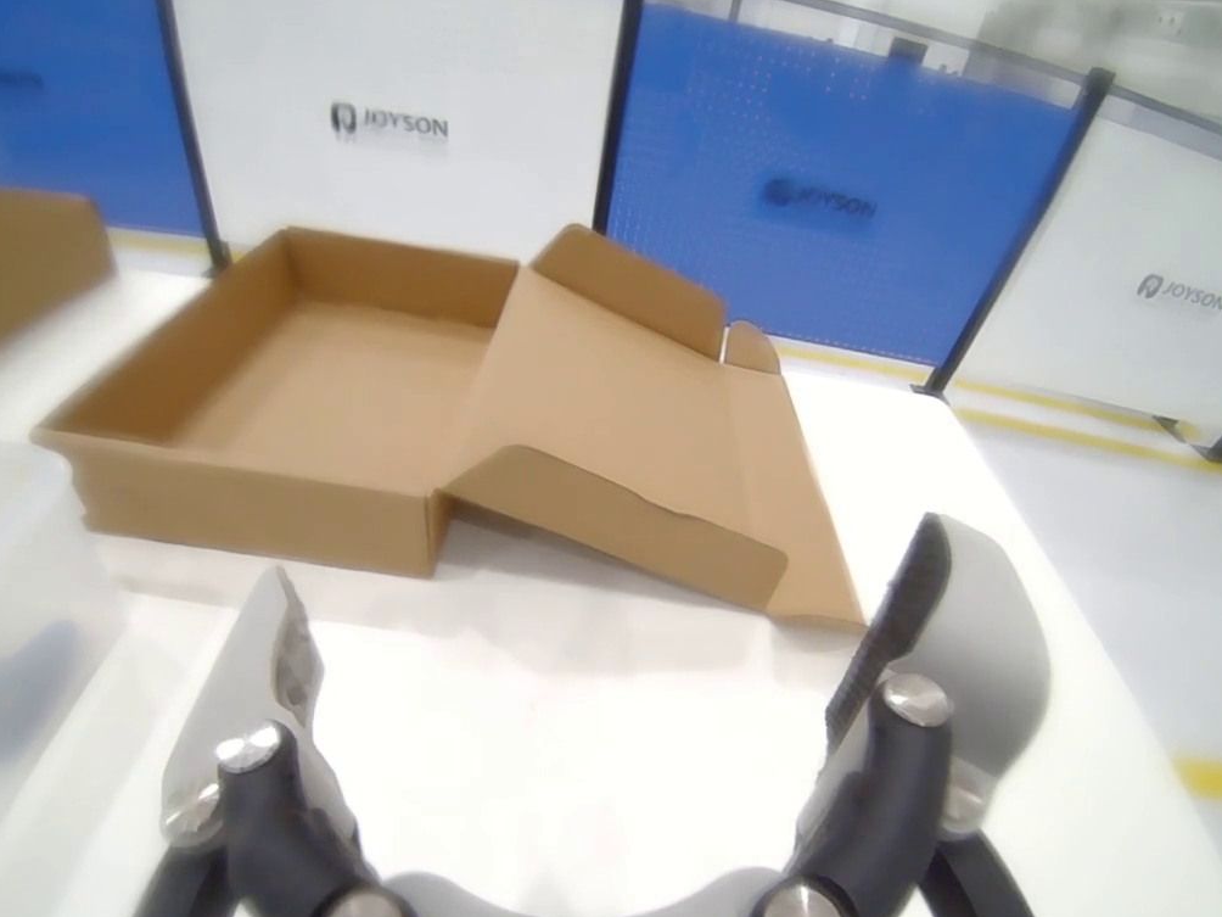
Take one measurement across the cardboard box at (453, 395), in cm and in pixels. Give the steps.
Real span ≈ 49.0 cm
Opposite edges: (128, 358), (800, 436)
Span in pixels = √((800 - 128)² + (436 - 358)²) = 677 px
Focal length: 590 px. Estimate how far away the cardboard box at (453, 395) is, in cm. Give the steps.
Distance from the camera = focal length × real span / span in pixels = 590 × 49.0 / 677 = 42.7 cm
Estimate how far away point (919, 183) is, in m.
1.970
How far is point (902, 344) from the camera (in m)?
2.397
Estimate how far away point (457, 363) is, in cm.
50.6
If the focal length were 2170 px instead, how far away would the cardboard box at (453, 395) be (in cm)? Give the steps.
Distance from the camera = focal length × real span / span in pixels = 2170 × 49.0 / 677 = 157.1 cm
